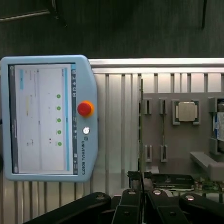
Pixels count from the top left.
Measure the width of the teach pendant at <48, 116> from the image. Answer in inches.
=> 9.1 in
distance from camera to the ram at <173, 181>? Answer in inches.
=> 15.6 in
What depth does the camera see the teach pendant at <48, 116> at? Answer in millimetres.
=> 448 mm
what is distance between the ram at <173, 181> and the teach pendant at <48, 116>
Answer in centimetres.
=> 32.1 cm
